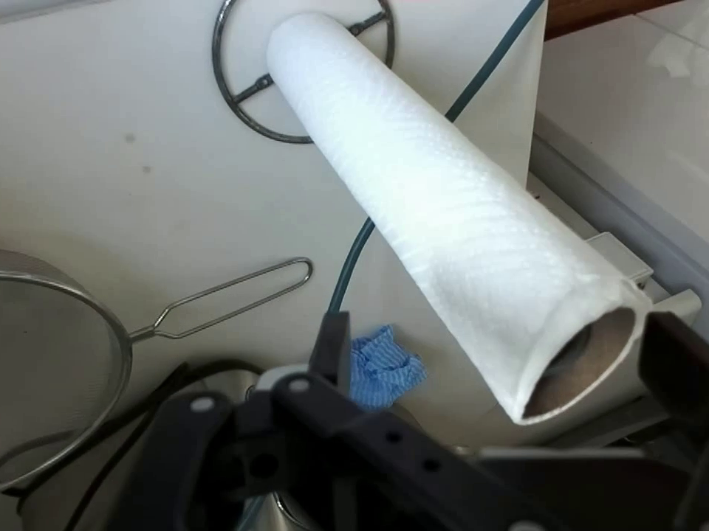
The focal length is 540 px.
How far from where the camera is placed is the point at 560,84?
1.306 m

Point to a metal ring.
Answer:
[235, 101]

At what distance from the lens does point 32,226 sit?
370 millimetres

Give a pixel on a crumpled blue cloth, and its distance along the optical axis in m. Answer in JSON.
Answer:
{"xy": [384, 369], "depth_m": 0.574}

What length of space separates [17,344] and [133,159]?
176 mm

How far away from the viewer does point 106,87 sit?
333 mm

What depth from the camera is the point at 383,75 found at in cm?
27.1

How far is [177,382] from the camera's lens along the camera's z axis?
496 mm

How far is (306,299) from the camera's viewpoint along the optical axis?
51.4 centimetres

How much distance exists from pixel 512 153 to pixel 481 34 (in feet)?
0.427

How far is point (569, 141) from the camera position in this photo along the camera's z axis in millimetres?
1150

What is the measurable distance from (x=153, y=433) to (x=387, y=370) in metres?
0.484

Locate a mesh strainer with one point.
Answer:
(7, 355)

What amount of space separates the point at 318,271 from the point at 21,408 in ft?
0.871

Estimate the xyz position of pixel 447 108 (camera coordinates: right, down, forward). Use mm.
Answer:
(75, -127, 432)

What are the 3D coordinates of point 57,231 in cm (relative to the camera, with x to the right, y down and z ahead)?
(-19.8, -2.2, 38.0)

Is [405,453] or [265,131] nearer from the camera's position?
[405,453]

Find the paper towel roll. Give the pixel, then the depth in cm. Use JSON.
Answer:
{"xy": [428, 200], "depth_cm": 20.1}

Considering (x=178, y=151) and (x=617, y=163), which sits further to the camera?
(x=617, y=163)

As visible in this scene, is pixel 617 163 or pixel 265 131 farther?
pixel 617 163

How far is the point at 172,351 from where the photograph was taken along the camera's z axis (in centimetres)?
48.5
